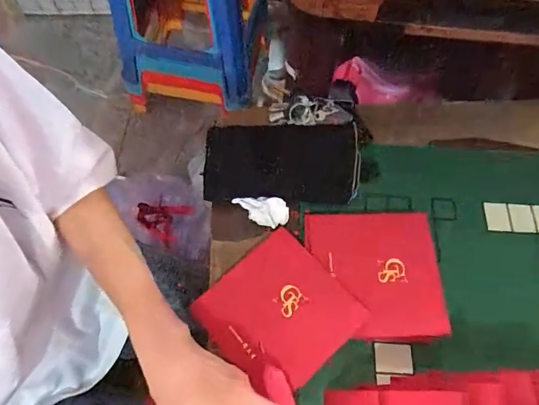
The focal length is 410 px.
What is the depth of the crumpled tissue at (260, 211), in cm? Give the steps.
Opposite edges: (231, 203), (286, 203)
Actual span: about 6.7 cm
Span in pixels = 286 - 231 = 55 px
Distance from the camera = focal length * actual span / span in pixels = 410 * 6.7 / 55 = 49.9 cm
